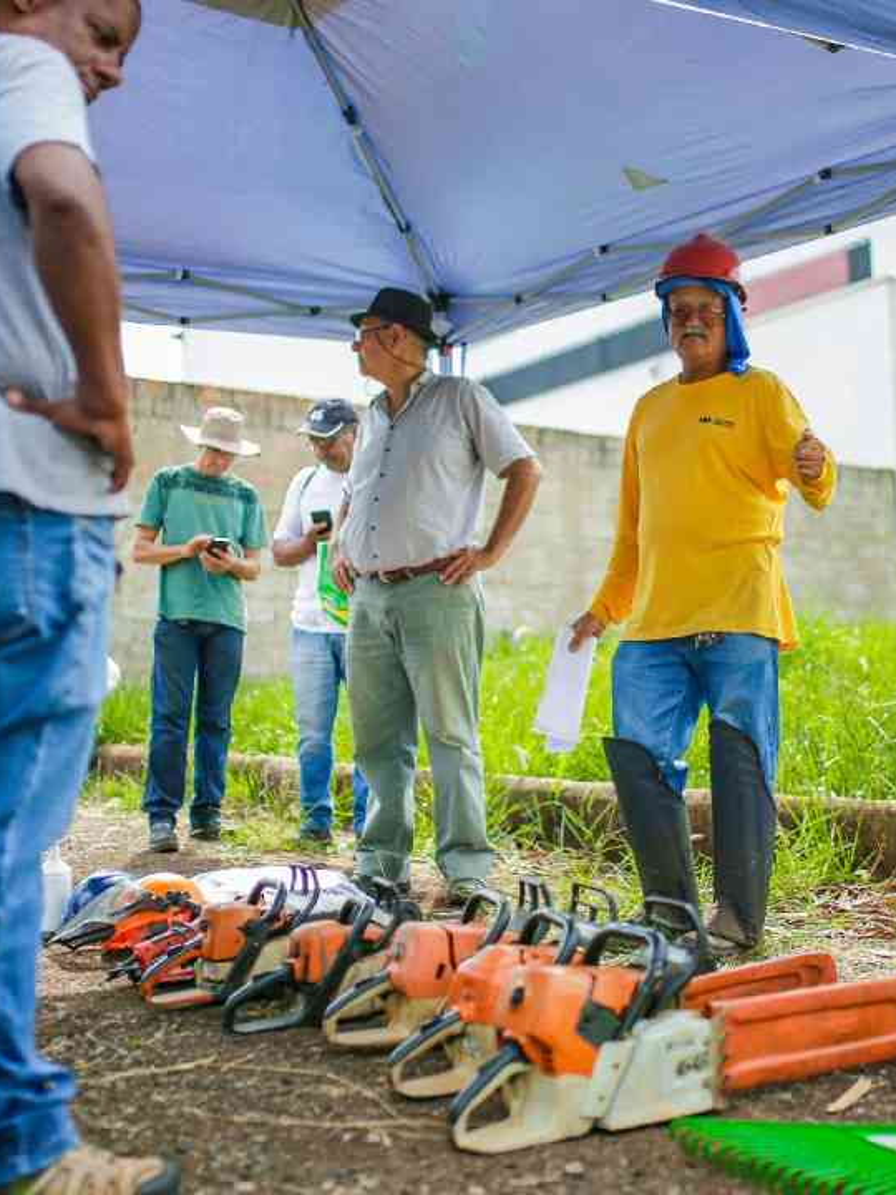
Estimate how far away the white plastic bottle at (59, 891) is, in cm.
410.2
